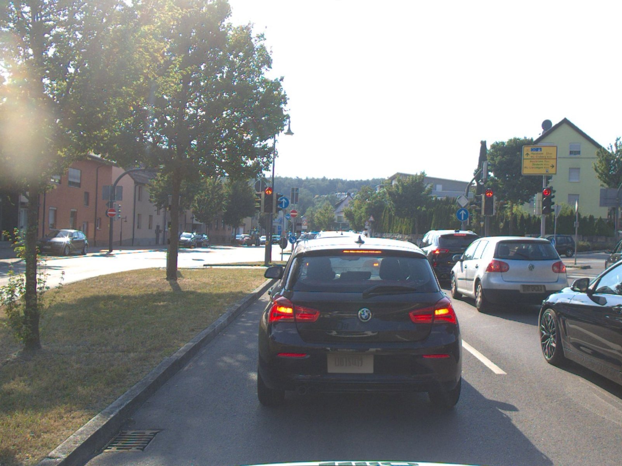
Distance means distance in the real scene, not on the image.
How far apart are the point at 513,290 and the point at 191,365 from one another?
7.02m

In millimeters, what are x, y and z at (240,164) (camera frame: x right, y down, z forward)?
(-1918, -1779, 17292)

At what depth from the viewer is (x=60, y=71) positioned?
6263 millimetres

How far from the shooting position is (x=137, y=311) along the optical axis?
1105cm

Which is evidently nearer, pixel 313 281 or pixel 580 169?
pixel 313 281

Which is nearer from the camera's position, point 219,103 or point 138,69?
point 138,69

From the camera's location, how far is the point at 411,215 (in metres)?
61.3

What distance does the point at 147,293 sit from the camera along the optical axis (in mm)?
14014

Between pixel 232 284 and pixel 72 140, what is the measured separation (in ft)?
35.1

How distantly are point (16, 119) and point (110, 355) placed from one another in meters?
2.52

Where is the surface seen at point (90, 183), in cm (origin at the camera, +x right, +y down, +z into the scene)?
(-1798, -383, 5191)

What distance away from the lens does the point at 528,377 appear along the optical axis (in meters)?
6.72

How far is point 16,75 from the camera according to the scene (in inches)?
279

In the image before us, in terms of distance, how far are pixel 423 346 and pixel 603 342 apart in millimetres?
4154

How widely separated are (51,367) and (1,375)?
46cm

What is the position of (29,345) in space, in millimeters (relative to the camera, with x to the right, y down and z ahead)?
(-3253, 1238, 7409)

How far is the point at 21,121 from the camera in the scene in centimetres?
641

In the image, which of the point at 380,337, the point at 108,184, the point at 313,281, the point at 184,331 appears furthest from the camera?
the point at 108,184

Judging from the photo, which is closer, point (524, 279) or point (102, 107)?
point (102, 107)

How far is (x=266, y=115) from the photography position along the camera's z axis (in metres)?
16.9

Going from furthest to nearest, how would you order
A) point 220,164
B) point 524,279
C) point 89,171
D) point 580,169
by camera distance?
point 580,169, point 89,171, point 220,164, point 524,279

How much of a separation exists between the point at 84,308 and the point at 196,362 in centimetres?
473

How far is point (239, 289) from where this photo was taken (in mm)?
15229
